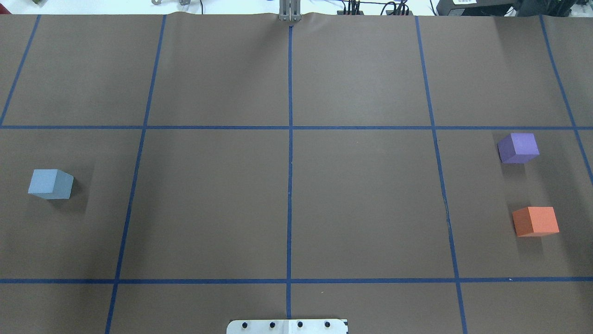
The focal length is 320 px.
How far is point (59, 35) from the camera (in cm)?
100.2
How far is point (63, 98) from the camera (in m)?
0.928
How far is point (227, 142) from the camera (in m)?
0.885
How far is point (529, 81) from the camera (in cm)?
97.1
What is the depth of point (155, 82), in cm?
94.2
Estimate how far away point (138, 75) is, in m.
0.953
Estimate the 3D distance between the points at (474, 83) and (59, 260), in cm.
120.0
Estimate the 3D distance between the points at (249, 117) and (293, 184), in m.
0.235
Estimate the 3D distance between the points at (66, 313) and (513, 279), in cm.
102.9
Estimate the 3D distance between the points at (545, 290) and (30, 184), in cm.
124.2
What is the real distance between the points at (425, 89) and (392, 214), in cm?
39.1
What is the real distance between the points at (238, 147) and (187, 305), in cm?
40.3
